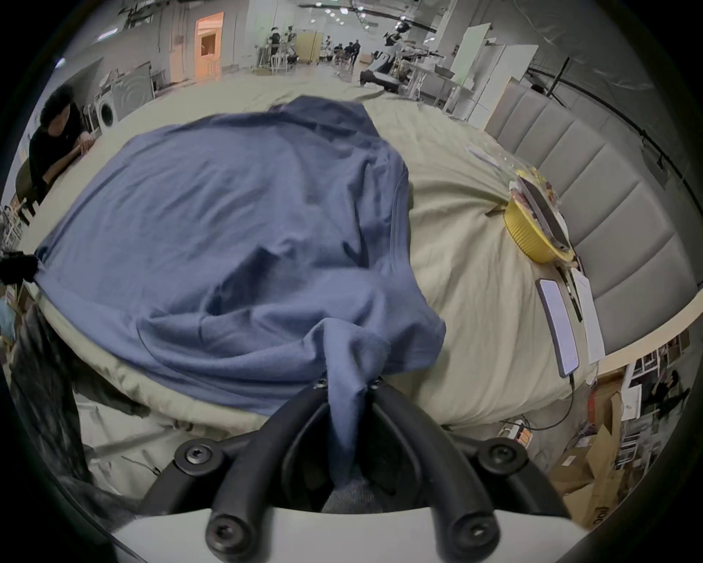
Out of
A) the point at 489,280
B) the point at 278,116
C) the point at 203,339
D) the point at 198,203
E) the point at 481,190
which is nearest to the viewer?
the point at 203,339

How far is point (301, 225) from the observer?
191mm

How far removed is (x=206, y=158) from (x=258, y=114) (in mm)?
126

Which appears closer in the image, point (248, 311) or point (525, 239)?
point (248, 311)

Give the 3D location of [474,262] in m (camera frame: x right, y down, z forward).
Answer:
(0.155, -0.025, 0.232)

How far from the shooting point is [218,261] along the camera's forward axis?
6.40 inches

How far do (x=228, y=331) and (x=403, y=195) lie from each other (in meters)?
0.238

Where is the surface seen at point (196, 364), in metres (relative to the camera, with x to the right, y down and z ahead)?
(-0.120, 0.063, 0.123)

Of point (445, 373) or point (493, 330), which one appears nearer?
point (445, 373)

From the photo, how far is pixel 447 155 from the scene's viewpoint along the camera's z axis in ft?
1.252

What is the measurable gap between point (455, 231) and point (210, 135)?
1.481 feet

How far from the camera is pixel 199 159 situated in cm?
22.5

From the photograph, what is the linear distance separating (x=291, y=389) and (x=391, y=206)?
0.209 metres

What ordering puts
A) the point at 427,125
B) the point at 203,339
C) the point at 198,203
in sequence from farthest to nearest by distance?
the point at 427,125 → the point at 198,203 → the point at 203,339

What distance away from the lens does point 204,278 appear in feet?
0.485

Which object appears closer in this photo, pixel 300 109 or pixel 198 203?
pixel 198 203

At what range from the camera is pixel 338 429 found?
7.7cm

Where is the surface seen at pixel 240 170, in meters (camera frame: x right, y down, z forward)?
(-0.147, -0.147, 0.225)

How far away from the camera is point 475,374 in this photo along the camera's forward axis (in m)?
0.164

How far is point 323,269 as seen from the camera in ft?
0.583

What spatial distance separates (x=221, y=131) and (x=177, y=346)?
14.82 inches

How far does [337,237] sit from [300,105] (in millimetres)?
284

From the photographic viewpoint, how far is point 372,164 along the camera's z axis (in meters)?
0.268
